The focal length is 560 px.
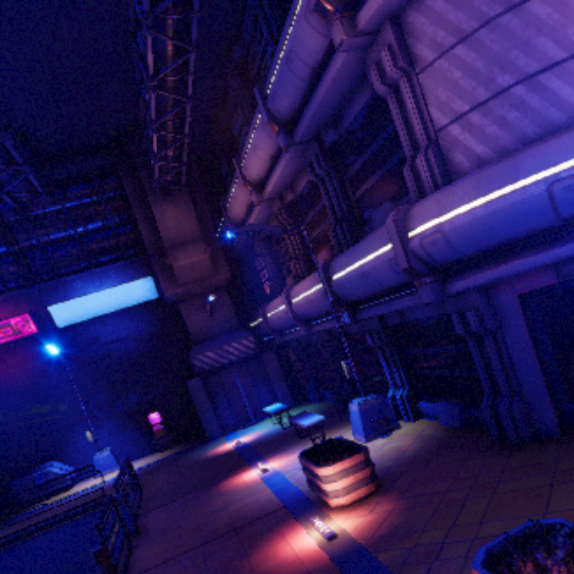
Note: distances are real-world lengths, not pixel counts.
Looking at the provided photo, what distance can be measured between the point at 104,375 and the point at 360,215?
17670 mm

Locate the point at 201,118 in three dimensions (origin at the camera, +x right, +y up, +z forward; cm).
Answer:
(-323, 668, 2509)

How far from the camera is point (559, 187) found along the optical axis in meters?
7.45

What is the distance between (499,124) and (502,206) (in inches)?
63.7

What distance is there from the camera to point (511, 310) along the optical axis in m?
9.40

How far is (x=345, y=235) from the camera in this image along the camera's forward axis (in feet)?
48.2

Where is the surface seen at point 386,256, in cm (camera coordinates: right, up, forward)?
(196, 54, 1075)

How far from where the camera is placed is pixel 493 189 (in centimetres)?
805

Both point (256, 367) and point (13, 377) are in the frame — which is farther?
point (13, 377)

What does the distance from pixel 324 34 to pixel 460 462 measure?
27.2 ft

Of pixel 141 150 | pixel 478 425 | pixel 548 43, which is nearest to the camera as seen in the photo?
pixel 548 43

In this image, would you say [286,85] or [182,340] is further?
[182,340]

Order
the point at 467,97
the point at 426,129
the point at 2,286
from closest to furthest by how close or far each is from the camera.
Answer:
the point at 467,97
the point at 426,129
the point at 2,286

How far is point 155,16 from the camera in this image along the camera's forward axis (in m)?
12.9

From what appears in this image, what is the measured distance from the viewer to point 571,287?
29.4ft

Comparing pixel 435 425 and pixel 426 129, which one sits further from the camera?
pixel 435 425

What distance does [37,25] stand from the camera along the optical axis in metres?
16.4

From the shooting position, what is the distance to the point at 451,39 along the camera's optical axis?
9155mm

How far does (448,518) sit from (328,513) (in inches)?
111

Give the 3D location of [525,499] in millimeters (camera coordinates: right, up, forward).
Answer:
(3381, -3000, 7248)

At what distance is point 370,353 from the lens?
17.0 m

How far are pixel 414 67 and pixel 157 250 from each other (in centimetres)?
1764

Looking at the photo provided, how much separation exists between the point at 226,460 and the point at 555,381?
12304 mm
